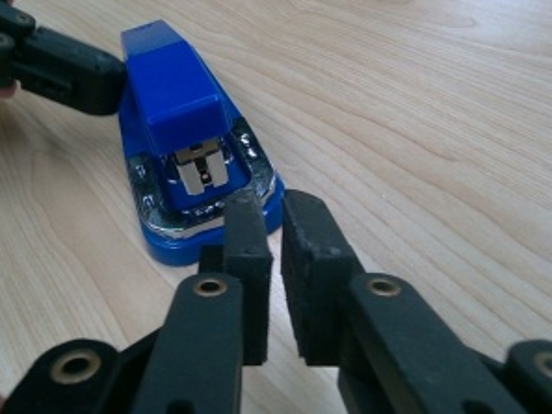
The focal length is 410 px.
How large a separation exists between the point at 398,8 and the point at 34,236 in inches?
9.18

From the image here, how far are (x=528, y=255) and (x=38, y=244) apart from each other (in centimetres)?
18.4

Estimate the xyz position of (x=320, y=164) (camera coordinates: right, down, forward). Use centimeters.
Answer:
(1.8, -1.8, 17.4)

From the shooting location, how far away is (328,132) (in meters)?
0.19

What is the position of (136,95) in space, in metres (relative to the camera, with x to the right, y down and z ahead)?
(-0.043, -0.034, 0.120)

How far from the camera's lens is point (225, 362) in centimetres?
5.1

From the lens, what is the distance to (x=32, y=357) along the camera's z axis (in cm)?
13.1

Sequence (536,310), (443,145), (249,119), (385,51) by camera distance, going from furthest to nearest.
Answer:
1. (385,51)
2. (249,119)
3. (443,145)
4. (536,310)

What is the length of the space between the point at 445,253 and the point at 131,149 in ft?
0.42

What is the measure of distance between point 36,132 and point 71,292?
0.349 feet

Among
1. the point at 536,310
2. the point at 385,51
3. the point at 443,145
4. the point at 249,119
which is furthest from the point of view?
the point at 385,51

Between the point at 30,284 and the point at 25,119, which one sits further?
the point at 25,119

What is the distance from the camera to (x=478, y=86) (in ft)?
0.64

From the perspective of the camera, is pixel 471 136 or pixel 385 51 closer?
pixel 471 136

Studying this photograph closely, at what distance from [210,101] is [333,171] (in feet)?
0.24

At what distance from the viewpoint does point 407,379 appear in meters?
0.05

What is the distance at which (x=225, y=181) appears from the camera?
13.9 cm

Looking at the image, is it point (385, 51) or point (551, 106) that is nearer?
point (551, 106)

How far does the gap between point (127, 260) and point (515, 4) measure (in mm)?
247

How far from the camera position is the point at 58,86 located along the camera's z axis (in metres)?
0.15

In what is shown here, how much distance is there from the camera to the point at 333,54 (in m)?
0.22

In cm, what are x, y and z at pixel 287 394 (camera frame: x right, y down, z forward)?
(0.3, 5.5, 12.0)

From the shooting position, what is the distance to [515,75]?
199mm
